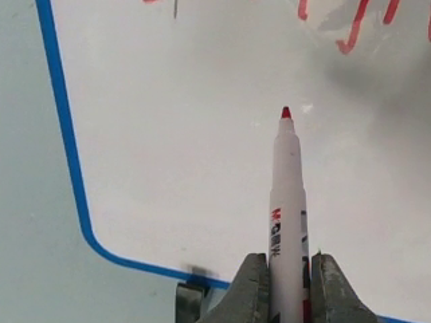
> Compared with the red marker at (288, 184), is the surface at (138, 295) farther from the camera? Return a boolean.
true
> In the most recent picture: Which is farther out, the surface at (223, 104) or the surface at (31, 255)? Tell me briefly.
I think the surface at (31, 255).
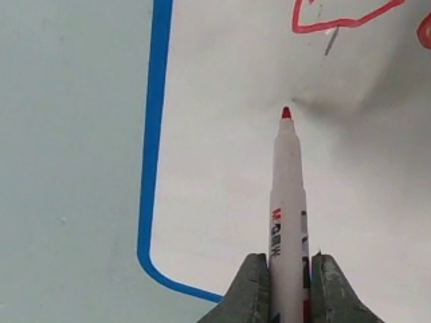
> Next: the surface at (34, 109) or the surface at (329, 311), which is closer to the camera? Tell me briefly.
The surface at (329, 311) is nearer the lens.
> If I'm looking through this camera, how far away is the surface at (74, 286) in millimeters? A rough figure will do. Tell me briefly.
That's 286 millimetres.
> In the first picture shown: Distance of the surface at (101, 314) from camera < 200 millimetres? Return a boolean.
false
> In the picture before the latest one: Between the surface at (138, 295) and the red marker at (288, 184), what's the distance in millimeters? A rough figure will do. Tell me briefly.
Approximately 182 millimetres.
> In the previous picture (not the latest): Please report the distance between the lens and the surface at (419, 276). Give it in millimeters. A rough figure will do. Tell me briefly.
Somewhere near 239 millimetres.
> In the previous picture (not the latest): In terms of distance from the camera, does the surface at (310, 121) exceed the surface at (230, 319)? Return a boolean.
true
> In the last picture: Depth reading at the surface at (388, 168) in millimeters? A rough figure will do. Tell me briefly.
I'd say 187 millimetres.
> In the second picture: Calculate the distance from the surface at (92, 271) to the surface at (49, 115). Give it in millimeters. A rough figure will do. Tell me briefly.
Roughly 79 millimetres.
